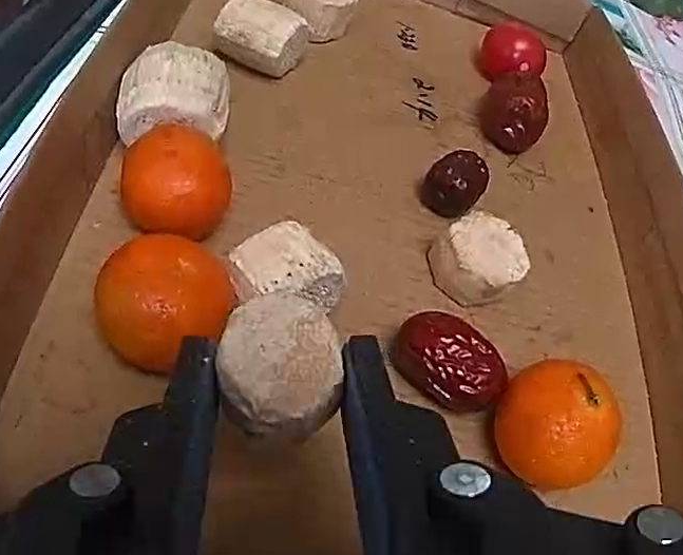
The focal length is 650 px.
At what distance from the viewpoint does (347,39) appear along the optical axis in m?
0.266

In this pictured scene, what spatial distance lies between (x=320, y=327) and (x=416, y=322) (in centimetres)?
6.1

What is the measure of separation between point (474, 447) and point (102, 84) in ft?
0.488

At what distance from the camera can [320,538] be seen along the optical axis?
147 mm

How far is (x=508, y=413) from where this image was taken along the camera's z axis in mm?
161

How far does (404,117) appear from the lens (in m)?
0.245

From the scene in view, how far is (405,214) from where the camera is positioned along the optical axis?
0.214m

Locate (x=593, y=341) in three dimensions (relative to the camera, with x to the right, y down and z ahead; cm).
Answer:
(8.6, 2.4, 21.1)

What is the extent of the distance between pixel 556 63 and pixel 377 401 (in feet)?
0.918

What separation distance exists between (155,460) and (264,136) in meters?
0.152

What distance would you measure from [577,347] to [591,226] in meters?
0.063

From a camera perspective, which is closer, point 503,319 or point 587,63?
point 503,319

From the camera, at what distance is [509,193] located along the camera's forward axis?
9.42 inches

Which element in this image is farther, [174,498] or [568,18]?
[568,18]

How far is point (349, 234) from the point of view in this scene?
0.202 m

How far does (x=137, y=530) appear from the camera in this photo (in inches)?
2.86

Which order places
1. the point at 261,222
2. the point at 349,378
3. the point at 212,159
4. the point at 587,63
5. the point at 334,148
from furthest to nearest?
1. the point at 587,63
2. the point at 334,148
3. the point at 261,222
4. the point at 212,159
5. the point at 349,378

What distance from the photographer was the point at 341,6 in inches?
9.72

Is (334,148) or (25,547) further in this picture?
(334,148)

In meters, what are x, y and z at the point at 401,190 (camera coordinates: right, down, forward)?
(0.021, -0.030, 0.221)

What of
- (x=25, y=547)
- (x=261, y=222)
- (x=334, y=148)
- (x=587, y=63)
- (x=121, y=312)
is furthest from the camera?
(x=587, y=63)

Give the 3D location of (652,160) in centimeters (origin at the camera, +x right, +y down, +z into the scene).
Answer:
(12.9, -4.4, 24.2)

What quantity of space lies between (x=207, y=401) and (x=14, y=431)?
0.068 metres
